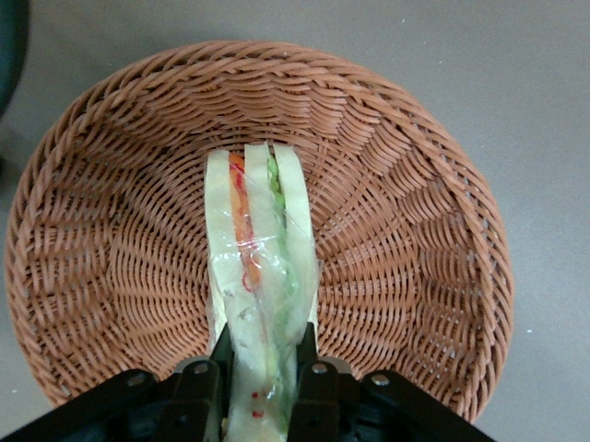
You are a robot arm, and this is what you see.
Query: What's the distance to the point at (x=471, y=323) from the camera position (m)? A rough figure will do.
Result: Estimated at 0.20 m.
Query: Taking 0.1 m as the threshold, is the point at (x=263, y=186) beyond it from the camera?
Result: yes
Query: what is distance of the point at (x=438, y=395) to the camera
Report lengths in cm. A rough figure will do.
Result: About 22 cm.
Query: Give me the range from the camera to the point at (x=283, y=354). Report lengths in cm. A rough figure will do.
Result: Estimated at 13 cm.
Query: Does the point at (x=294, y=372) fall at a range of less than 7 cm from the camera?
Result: no
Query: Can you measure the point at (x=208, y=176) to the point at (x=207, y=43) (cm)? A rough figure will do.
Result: They're about 7 cm apart.
